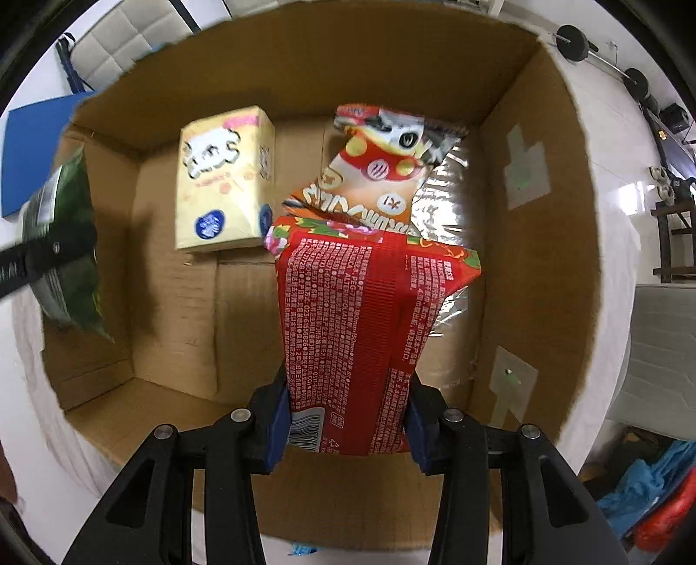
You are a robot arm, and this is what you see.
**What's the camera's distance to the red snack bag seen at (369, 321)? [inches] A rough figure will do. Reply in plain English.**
The red snack bag seen at (369, 321) is at a depth of 3in.

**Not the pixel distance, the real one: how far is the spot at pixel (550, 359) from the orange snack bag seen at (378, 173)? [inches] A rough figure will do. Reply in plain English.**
Measured point to point, the spot at pixel (550, 359) and the orange snack bag seen at (378, 173) are 5in apart.

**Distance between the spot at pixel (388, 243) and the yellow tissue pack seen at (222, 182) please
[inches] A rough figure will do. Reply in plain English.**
The Euclidean distance from the spot at pixel (388, 243) to the yellow tissue pack seen at (222, 182) measures 5in.

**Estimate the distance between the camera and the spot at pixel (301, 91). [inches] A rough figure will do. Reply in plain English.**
Measured from the camera, the spot at pixel (301, 91) is 6in away.

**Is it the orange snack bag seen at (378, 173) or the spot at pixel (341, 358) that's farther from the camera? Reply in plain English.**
Of the orange snack bag seen at (378, 173) and the spot at pixel (341, 358), the more remote from the camera is the orange snack bag seen at (378, 173).

